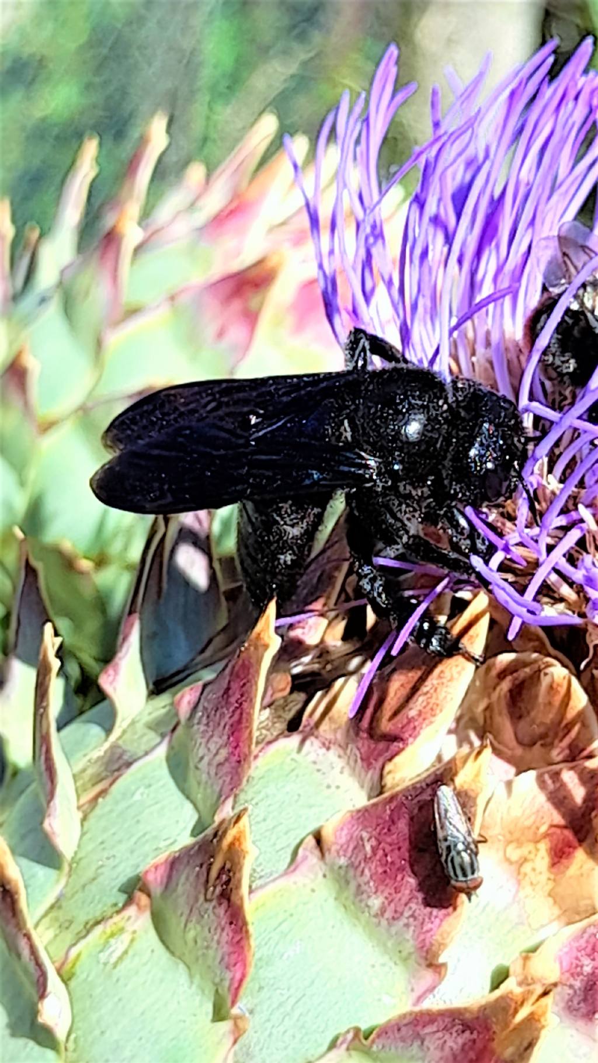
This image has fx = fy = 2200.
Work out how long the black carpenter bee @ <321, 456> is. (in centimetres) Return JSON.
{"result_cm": 2.7}
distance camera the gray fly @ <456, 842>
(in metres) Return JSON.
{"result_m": 0.136}
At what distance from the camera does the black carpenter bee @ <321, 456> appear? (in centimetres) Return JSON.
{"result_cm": 14.6}
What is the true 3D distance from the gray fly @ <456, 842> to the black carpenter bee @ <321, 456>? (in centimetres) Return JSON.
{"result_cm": 2.8}
